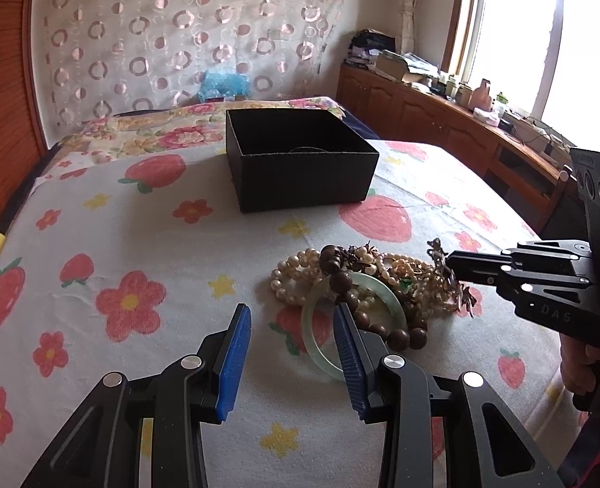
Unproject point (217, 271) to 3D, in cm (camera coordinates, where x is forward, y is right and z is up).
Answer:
(18.7, -5.9, -1.9)

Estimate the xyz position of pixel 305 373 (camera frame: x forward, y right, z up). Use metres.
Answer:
(0.143, 0.003, -0.074)

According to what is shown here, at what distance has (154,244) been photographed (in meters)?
0.20

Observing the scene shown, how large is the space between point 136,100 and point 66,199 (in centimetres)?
187.5

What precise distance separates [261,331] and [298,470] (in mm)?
87

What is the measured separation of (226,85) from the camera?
5.550 ft

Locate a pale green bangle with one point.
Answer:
(315, 331)

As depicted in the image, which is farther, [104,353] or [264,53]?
[264,53]

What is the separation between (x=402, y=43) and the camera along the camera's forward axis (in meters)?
1.56

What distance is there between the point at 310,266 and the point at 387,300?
57 mm

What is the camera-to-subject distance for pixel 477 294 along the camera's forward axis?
0.663ft

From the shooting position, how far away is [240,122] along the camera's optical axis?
11.15 inches

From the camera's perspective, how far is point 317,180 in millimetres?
232

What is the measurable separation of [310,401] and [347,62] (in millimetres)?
2420

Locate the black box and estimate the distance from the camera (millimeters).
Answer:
(298, 164), 213 millimeters

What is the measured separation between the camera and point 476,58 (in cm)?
132.3

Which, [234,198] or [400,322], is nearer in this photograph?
[400,322]

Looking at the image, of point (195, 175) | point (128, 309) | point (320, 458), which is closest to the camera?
point (320, 458)

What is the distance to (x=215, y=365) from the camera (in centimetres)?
7.6
